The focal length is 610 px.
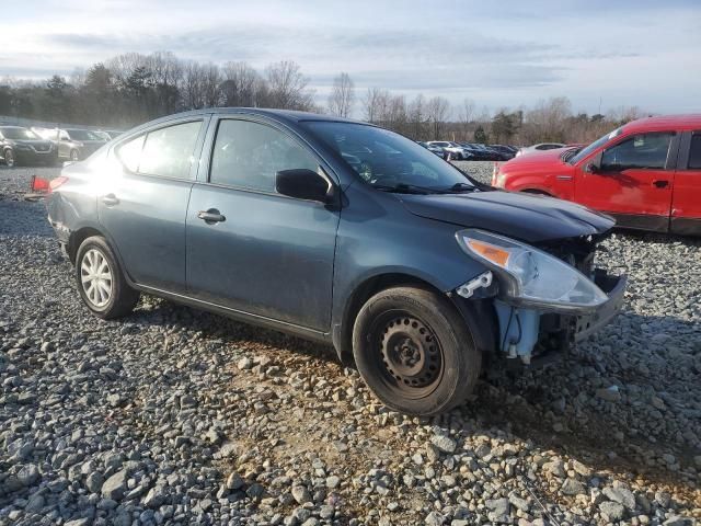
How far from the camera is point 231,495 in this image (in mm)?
2824

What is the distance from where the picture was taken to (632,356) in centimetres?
446

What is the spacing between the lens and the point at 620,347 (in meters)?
4.59

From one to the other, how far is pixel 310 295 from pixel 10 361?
7.20 ft

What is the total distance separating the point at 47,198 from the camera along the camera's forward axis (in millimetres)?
5605

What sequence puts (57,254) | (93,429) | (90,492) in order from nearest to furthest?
(90,492) → (93,429) → (57,254)

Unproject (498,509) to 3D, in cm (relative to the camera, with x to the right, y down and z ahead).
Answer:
(67, 111, 277)

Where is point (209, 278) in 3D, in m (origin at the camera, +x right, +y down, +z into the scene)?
(-0.97, 0.11, 4.22)

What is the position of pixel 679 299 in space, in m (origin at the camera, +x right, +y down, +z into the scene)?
(3.15, 0.35, 5.87)

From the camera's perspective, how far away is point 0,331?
4.80 metres

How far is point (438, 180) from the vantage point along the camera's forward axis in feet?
14.1

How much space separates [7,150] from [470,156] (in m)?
33.3

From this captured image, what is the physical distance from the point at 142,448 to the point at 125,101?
74.0 metres

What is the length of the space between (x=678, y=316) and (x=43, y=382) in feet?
16.7

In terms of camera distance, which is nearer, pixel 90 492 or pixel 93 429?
pixel 90 492

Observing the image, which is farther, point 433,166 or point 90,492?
point 433,166

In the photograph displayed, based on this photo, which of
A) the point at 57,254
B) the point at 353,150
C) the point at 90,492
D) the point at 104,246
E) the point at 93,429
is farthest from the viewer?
the point at 57,254

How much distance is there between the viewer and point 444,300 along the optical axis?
3.26 m

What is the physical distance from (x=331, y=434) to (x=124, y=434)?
3.67 ft

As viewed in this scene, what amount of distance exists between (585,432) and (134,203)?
11.4 ft

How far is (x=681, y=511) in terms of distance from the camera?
280 cm

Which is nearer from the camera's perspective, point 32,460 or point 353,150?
point 32,460

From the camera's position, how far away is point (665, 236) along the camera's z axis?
9195 mm
